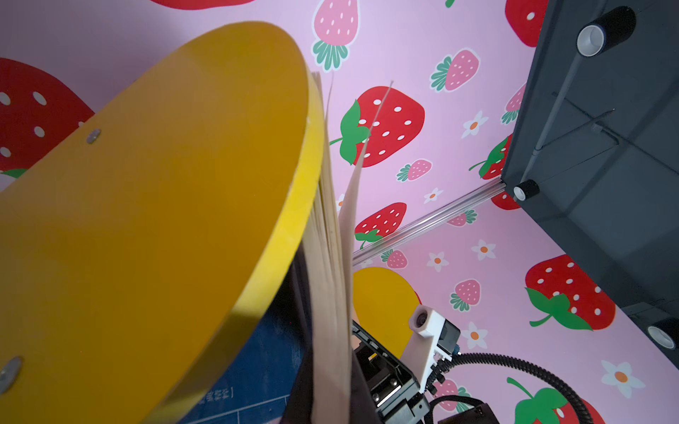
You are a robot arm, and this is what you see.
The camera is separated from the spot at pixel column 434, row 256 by 76 cm.
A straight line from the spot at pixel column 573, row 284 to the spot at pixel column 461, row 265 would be 25 cm long.
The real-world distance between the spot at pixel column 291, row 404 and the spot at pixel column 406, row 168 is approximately 59 cm.
